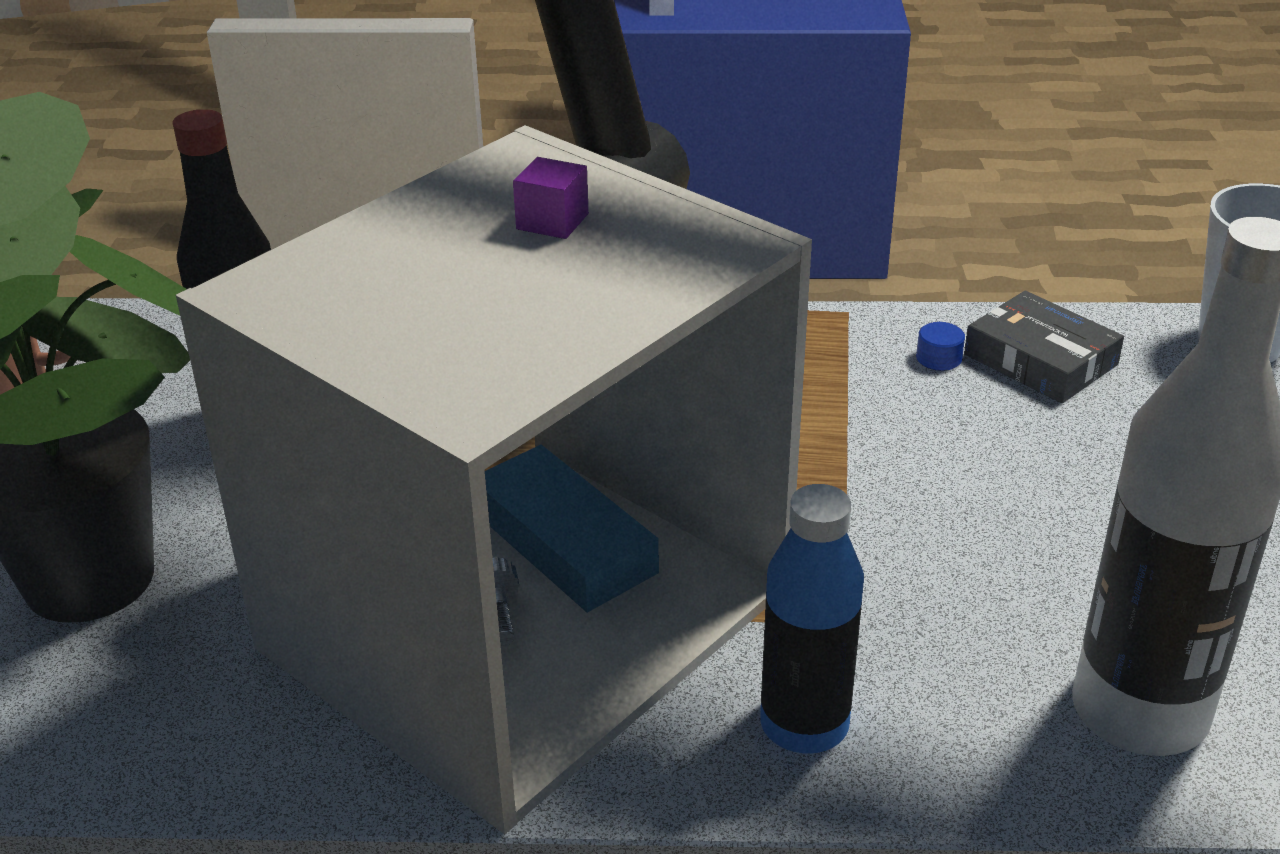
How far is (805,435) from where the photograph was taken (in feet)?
3.527

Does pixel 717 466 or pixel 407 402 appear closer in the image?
pixel 407 402

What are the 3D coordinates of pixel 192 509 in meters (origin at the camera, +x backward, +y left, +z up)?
(-1.020, 0.293, -0.054)

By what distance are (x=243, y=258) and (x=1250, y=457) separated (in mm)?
612

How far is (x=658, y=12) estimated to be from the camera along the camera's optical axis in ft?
8.207

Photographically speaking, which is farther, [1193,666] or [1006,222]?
[1006,222]

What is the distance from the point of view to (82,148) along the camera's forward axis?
71.5 centimetres

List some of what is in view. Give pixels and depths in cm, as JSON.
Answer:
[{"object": "cylinder", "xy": [940, 346], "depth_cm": 112.3}, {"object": "box", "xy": [1043, 346], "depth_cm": 111.2}]

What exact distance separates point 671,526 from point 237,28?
70.97 inches

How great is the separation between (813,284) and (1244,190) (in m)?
1.589

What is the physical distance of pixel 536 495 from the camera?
96.8cm

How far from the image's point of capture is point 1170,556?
76.3 cm

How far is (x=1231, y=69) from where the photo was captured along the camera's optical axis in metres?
3.399

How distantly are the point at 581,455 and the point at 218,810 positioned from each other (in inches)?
12.88

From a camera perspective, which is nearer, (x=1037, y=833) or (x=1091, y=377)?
(x=1037, y=833)

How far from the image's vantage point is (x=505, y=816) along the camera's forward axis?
0.798 meters

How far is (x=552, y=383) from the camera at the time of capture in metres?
0.706

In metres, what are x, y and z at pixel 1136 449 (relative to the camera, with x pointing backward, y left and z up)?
(-0.757, -0.241, -0.011)
